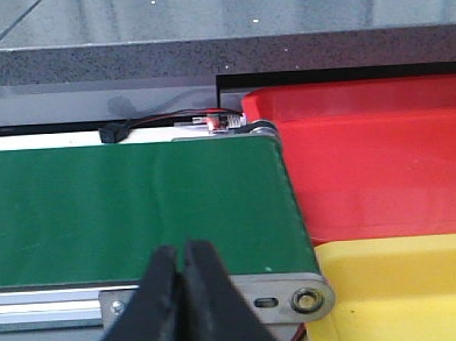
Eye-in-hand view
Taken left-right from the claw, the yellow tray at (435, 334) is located 6 inches to the right.
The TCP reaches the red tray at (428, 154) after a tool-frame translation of 9 inches to the right, 5 inches down and 14 inches forward.
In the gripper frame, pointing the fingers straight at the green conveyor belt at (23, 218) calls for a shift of 4 inches to the left and 4 inches down.
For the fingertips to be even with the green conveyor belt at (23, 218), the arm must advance 8 inches.
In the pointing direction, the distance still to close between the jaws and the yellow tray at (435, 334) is 6 inches.
